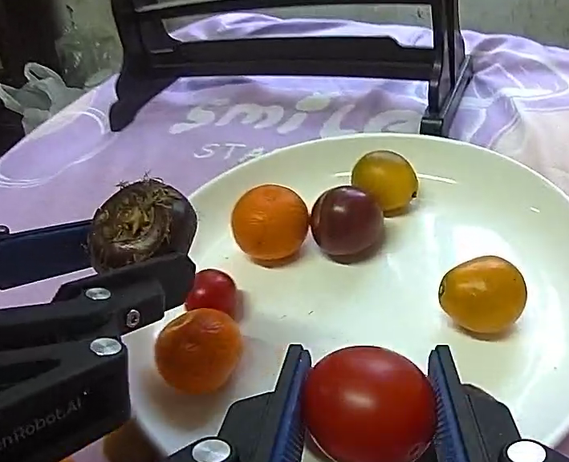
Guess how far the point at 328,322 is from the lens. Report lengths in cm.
25.3 cm, roughly.
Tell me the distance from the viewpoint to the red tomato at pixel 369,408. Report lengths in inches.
About 3.8 in.
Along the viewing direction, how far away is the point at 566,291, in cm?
The depth is 21.8 cm.
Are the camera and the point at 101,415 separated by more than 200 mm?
no
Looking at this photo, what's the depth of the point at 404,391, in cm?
The depth is 9.9 cm.
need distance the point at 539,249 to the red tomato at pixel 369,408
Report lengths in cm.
~19.5 cm
